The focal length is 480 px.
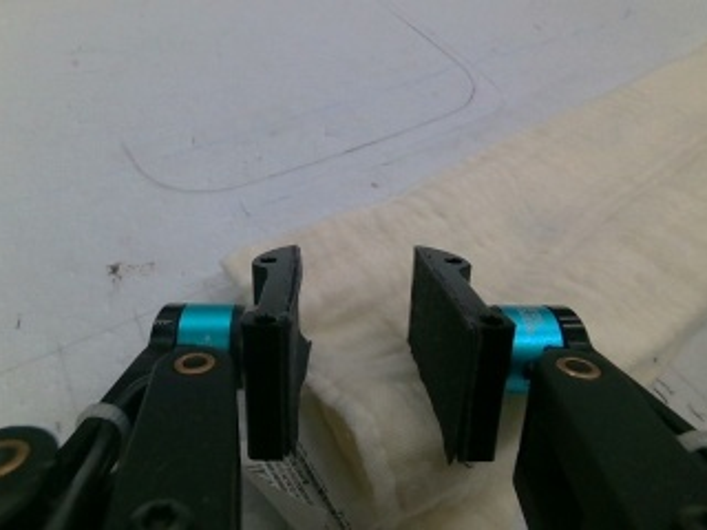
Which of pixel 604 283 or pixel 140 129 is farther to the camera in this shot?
pixel 140 129

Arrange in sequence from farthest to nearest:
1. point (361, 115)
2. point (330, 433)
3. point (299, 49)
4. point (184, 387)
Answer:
1. point (299, 49)
2. point (361, 115)
3. point (330, 433)
4. point (184, 387)

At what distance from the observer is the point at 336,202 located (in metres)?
0.155

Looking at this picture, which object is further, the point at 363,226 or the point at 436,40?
the point at 436,40

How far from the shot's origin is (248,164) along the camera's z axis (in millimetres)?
161

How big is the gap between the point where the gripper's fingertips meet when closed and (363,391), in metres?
0.026

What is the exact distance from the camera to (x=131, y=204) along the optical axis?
14.3 cm

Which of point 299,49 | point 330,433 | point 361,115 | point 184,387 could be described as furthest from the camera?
point 299,49

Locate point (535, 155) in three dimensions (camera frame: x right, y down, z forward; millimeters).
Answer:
(66, -40, 182)

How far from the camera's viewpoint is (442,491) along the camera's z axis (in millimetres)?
88

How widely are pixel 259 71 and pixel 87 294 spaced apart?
0.391ft

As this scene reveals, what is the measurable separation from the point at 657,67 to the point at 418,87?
0.121 m

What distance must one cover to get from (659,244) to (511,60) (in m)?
0.114

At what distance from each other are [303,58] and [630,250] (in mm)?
145

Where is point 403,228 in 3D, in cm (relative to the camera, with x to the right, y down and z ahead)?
(1.4, -1.1, 14.5)

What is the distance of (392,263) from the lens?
0.131 m

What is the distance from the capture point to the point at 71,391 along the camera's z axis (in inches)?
4.19

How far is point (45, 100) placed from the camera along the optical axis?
16.9cm

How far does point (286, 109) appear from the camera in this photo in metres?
0.182

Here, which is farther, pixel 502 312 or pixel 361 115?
pixel 361 115

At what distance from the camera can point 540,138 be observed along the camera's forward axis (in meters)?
0.190

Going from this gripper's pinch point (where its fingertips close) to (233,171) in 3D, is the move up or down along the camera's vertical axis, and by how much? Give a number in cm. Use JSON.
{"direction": "up", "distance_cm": 3.8}

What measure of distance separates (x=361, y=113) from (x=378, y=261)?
0.262ft

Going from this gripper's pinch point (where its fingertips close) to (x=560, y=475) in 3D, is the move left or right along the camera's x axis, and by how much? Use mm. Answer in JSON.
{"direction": "right", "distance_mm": 27}

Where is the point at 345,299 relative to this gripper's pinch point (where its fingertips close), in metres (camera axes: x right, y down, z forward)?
(-0.002, 0.002, 0.004)

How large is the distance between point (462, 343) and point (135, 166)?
4.94 inches

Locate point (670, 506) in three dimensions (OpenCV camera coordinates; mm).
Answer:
(31, 24, 50)
